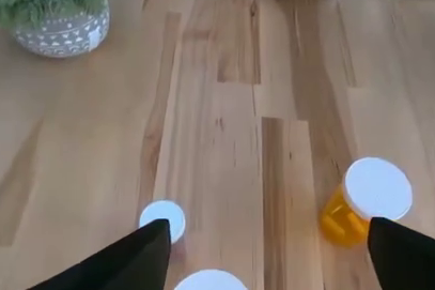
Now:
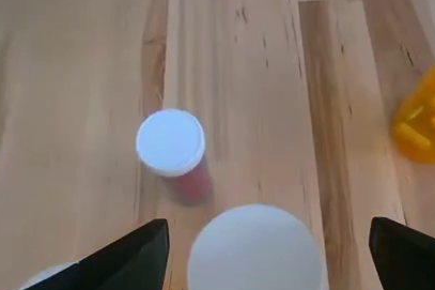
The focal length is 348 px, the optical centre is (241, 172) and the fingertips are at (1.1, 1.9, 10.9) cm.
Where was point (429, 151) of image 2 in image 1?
[343, 238]
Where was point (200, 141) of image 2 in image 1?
[182, 222]
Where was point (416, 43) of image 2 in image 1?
[342, 157]
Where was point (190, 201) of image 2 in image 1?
[172, 262]
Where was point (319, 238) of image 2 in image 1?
out of view
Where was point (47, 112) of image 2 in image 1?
[65, 184]
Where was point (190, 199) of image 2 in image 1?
[172, 261]
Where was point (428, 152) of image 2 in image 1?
[343, 238]
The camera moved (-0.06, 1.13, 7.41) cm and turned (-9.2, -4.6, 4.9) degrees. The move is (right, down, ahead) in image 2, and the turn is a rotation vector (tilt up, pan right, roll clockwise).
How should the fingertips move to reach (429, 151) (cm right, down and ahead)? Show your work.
Match in image 1: (343, 238)
Lens distortion: small
With the camera's turn undone = (343, 238) rotated by (9.2, 4.6, -4.9) degrees = (375, 172)
Parallax in x = 375 − 429 = -54 px
Pixels from centre = 375 − 241 = 134 px
Depth = (focal length × move right − pixels from centre × move ahead) ÷ parallax = (348 × (-0.06) − 134 × 7.41) ÷ (-54) = (-20.88 − 992.94) ÷ (-54) = -1013.82 ÷ (-54) = 18.8 cm
Right of the camera = (x − centre x) × depth ÷ focal length = (429 − 241) × 18.8 ÷ 348 = 10.2 cm
Down from the camera = (y − centre y) × depth ÷ focal length = (151 − 172) × 18.8 ÷ 348 = -1.1 cm
From the fingertips = (right, down, depth) − fingertips = (10.2, -1.1, 18.8) − (1.1, 1.9, 10.9) = (9.1, -3.0, 7.9) cm
Would closing now pinch that exact spot? no
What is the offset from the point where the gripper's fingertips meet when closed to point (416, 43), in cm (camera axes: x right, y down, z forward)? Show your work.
Match in image 1: (342, 157)
Lens distortion: small
With the camera's turn undone = (342, 157) rotated by (9.2, 4.6, -4.9) degrees = (372, 89)
Parallax in y = 89 − 43 = 46 px
Pixels from centre = 89 − 172 = -83 px
Depth = (focal length × move down − pixels from centre × move ahead) ÷ parallax = (348 × 1.13 − (-83) × 7.41) ÷ 46 = (393.24 − (-615.03)) ÷ 46 = 1008.27 ÷ 46 = 21.9 cm
Right of the camera = (x − centre x) × depth ÷ focal length = (416 − 241) × 21.9 ÷ 348 = 11.0 cm
Down from the camera = (y − centre y) × depth ÷ focal length = (43 − 172) × 21.9 ÷ 348 = -8.1 cm
From the fingertips = (right, down, depth) − fingertips = (11.0, -8.1, 21.9) − (1.1, 1.9, 10.9) = (9.9, -10.0, 11.0) cm
Would closing now pinch that exact spot? no
